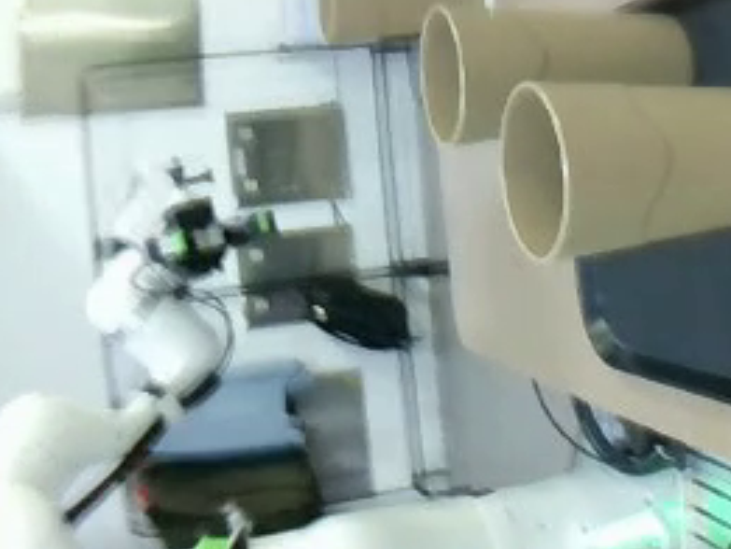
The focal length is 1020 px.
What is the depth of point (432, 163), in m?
4.485
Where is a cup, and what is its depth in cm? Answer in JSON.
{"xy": [480, 54], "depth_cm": 56.4}
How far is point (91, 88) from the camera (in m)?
3.996
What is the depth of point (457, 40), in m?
0.563
